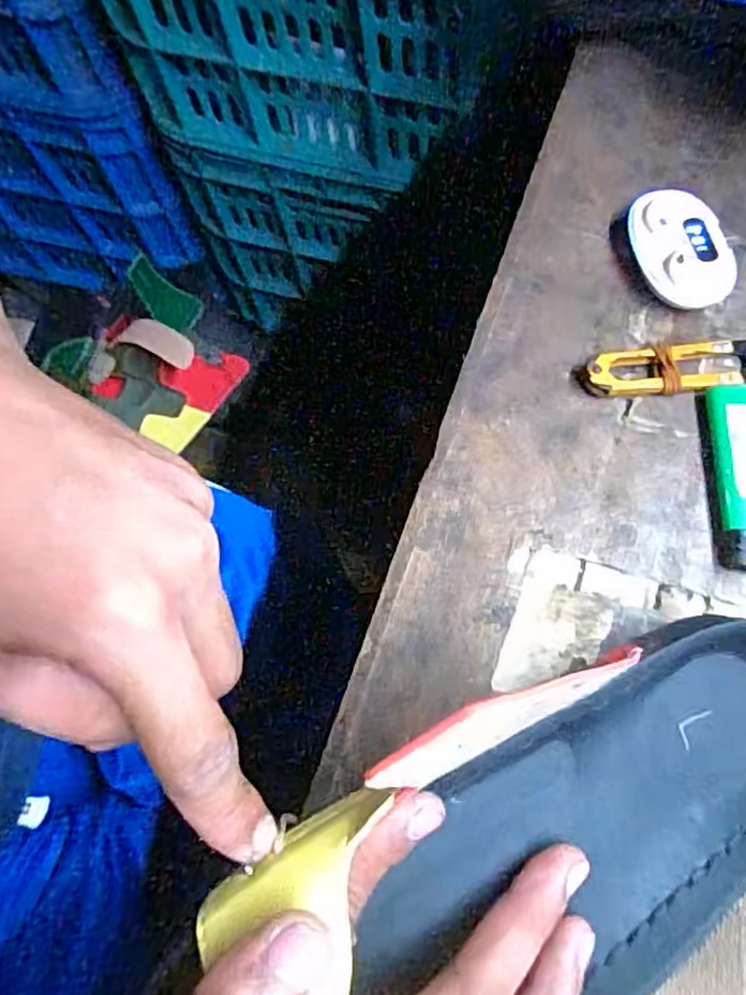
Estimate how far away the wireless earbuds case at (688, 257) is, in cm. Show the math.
Endpoints: (680, 189), (680, 309)
Real size ~ 5.6 cm
Apparent size = 309 - 189 = 120 px
Focal length ~ 690 px
Distance = focal length * real size / apparent size = 690 * 5.6 / 120 = 32.2 cm
